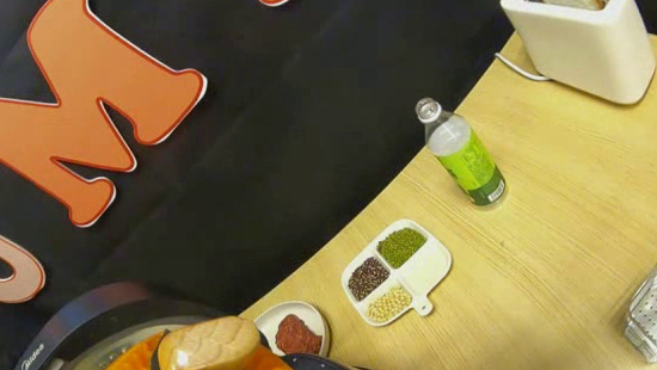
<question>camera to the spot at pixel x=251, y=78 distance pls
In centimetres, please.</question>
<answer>60.4 cm</answer>
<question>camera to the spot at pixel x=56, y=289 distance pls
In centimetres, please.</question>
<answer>64.7 cm</answer>
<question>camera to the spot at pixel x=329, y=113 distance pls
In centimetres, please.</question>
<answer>68.5 cm</answer>
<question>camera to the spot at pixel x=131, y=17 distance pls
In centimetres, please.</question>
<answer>48.2 cm</answer>
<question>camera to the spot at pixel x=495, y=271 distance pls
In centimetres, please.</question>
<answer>46.8 cm</answer>
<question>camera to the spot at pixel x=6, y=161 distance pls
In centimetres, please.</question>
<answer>48.2 cm</answer>
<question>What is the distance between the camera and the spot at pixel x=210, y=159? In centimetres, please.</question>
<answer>63.7 cm</answer>
